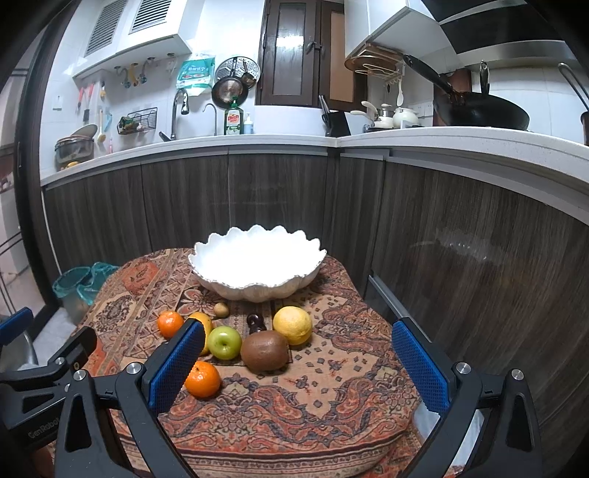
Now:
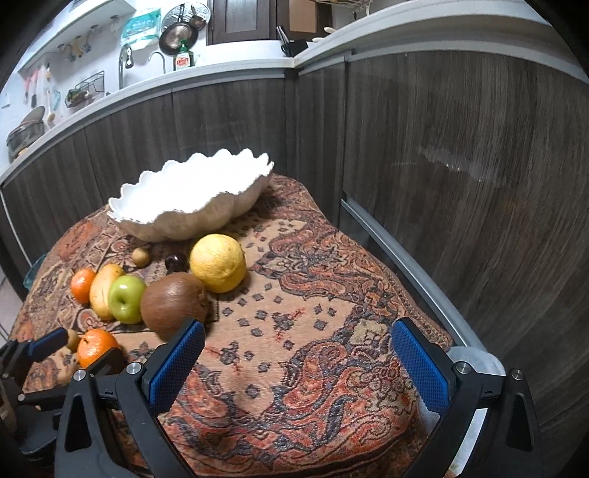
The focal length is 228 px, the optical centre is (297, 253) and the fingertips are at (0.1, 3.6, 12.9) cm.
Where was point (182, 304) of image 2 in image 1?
[279, 351]
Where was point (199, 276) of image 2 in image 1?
[283, 334]
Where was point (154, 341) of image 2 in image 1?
[244, 373]
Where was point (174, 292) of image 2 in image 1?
[273, 343]
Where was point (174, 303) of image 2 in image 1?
[274, 350]
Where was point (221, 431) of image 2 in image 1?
[298, 427]
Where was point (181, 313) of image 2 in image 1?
[278, 357]
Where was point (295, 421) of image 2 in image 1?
[343, 420]
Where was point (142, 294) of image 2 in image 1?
[241, 341]
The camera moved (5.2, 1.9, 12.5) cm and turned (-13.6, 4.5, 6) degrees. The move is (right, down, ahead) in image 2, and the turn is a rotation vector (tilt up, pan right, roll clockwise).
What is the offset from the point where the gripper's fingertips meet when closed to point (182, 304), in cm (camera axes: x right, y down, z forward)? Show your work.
Match in image 1: (279, 351)
Lens distortion: too large to triangulate
Depth by eye ≈ 15.4 cm
Right of the camera ≈ -8.7 cm
Down from the camera ≈ 3.9 cm
From the fingertips = (right, down, depth) - fingertips = (-8.7, 3.9, 15.4) - (0.1, 3.6, 12.9) = (-8.8, 0.3, 2.5) cm
Between the fingers? no
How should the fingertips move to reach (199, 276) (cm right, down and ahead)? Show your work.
Match in image 1: (283, 334)
Lens distortion: too large to triangulate
Depth by eye ≈ 19.0 cm
Right of the camera ≈ -8.8 cm
Down from the camera ≈ 2.1 cm
From the fingertips = (right, down, depth) - fingertips = (-8.8, 2.1, 19.0) - (0.1, 3.6, 12.9) = (-8.9, -1.5, 6.1) cm
Between the fingers? no
